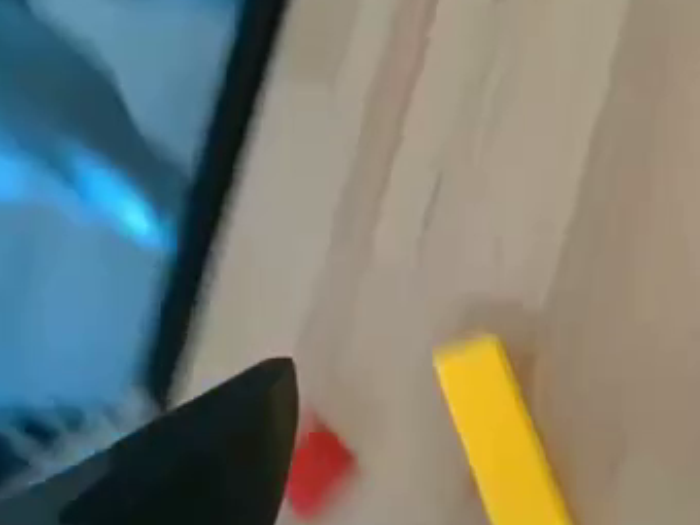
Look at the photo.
<question>How much is the distance from the yellow bar block at pixel 501,445 to point 276,328?
(a) 137 mm
(b) 208 mm</question>
<answer>(a)</answer>
<question>How much is the distance from point 332,390 to point 513,301?
(a) 210 mm
(b) 100 mm</question>
<answer>(b)</answer>
<question>How much is the distance from point 243,285 to point 690,361?
(a) 227 mm
(b) 22 mm
(c) 104 mm
(d) 47 mm</question>
<answer>(a)</answer>
<question>How much is the distance from point 456,367 to point 143,482?
(a) 121 mm
(b) 223 mm</question>
<answer>(b)</answer>
<question>Which is nearer in depth, point 332,390 or the yellow bar block at pixel 501,445?
(a) the yellow bar block at pixel 501,445
(b) point 332,390</question>
<answer>(a)</answer>
